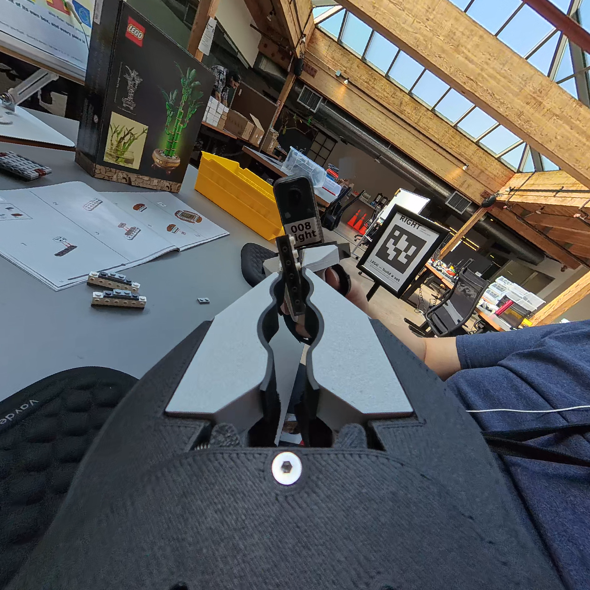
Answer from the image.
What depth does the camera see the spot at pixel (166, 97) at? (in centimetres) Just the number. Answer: 46.9
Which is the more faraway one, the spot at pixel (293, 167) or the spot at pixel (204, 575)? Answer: spot at pixel (293, 167)
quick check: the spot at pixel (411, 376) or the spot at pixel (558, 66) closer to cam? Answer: spot at pixel (411, 376)
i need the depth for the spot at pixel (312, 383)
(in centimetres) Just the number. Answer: 7.2
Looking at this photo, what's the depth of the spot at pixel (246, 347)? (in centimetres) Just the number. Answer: 8.4
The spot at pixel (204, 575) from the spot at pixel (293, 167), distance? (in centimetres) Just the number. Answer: 240.6
